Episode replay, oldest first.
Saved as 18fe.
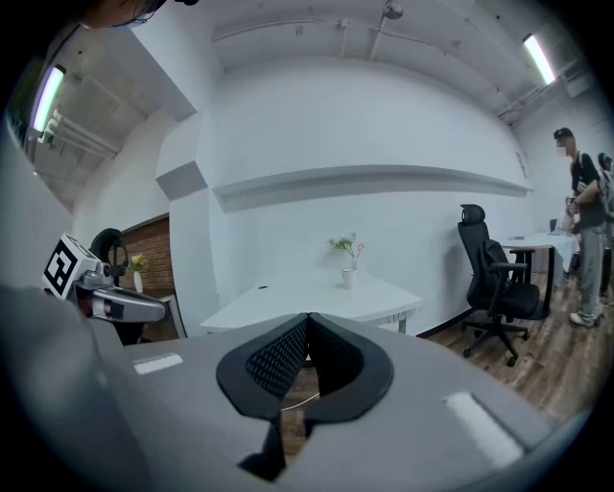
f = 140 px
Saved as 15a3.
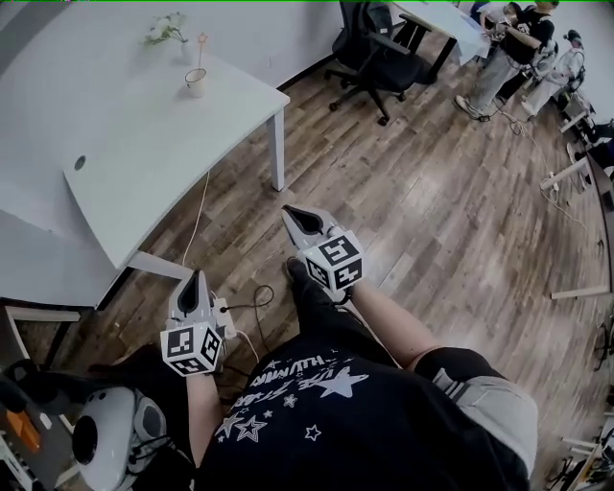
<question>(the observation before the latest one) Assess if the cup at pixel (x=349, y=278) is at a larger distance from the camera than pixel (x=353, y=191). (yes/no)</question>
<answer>no</answer>
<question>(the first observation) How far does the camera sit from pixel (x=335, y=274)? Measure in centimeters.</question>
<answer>101.2</answer>
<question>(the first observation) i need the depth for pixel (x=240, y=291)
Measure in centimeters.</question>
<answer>103.4</answer>
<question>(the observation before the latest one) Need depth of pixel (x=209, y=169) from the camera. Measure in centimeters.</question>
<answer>87.1</answer>
